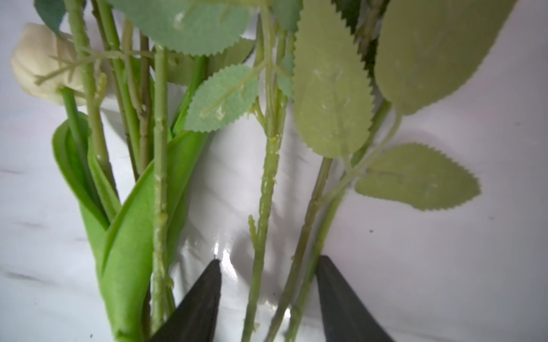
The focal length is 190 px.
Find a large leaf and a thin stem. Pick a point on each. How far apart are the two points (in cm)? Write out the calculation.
Large leaf: pixel (411, 175), depth: about 8.1 cm
Thin stem: pixel (162, 268), depth: about 8.0 cm
Offset across the image: about 11.1 cm
Depth offset = 8.1 - 8.0 = 0.1 cm
Distance = sqrt(offset across the image^2 + depth offset^2) = sqrt(11.1^2 + 0.1^2) = 11.1 cm
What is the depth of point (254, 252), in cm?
10.1
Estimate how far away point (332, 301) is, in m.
0.082
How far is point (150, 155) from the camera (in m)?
0.089
